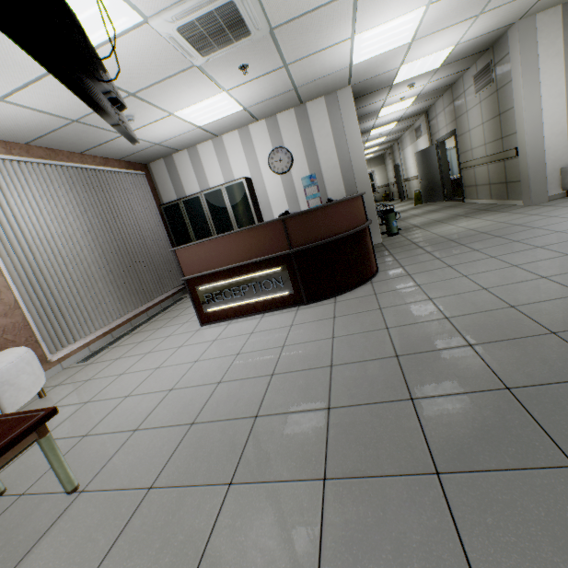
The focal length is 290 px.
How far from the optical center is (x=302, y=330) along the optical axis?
125 inches

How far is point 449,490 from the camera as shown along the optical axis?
3.92 ft

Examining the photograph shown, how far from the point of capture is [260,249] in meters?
3.85

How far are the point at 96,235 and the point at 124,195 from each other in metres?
1.30

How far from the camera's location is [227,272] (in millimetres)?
4029

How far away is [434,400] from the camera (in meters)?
1.68

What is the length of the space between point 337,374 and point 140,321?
4917 mm

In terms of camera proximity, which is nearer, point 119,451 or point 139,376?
point 119,451

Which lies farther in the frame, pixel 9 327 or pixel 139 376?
pixel 9 327

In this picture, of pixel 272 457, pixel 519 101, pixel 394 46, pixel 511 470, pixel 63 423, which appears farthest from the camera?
pixel 519 101

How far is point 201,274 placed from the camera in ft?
13.2

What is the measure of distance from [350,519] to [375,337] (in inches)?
61.9

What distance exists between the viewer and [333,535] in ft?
3.78

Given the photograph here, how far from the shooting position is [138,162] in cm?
693

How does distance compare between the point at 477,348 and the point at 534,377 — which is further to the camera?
the point at 477,348

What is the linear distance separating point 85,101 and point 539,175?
24.9 feet

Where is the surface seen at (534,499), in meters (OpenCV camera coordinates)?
(0.92, 0.79, 1.08)

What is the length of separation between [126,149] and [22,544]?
622 cm

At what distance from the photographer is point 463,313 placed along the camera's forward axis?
2.56 metres

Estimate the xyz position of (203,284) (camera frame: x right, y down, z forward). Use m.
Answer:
(-1.13, 0.00, 4.14)

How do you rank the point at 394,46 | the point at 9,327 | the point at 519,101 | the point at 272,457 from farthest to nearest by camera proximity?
1. the point at 519,101
2. the point at 394,46
3. the point at 9,327
4. the point at 272,457

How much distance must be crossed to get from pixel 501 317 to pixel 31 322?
213 inches

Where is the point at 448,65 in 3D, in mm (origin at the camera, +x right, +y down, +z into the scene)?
(3654, -4838, 6600)
